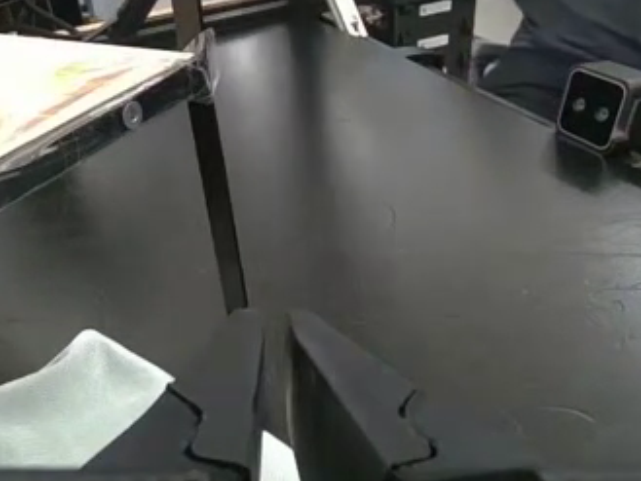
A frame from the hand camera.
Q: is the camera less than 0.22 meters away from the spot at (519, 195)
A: nope
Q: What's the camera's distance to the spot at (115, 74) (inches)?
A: It's about 7.0 inches away.
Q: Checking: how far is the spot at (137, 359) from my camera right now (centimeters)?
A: It's about 26.5 centimeters away.
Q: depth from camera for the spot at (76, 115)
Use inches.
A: About 6.1 inches.
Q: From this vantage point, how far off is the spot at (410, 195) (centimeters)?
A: The depth is 39.5 centimeters.
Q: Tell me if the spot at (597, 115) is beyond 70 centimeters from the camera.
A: nope
